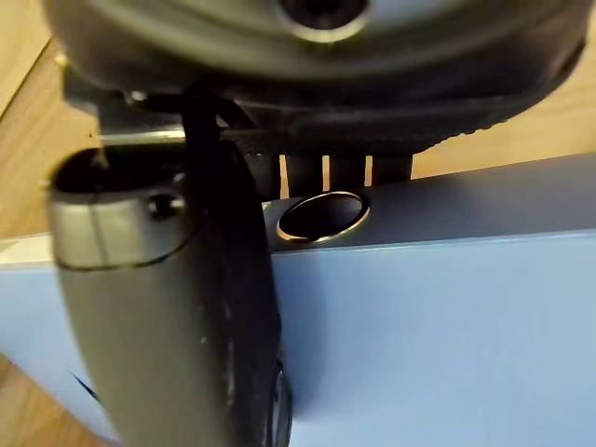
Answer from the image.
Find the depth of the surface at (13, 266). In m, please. That's 0.105 metres.
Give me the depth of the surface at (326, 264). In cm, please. The camera is 7.0 centimetres from the surface at (326, 264).
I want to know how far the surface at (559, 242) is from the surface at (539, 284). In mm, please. My estimate is 11 millimetres.
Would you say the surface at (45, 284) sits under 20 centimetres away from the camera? yes
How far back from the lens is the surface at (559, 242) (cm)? 5.7 centimetres from the camera.
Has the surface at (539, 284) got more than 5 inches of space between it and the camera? no
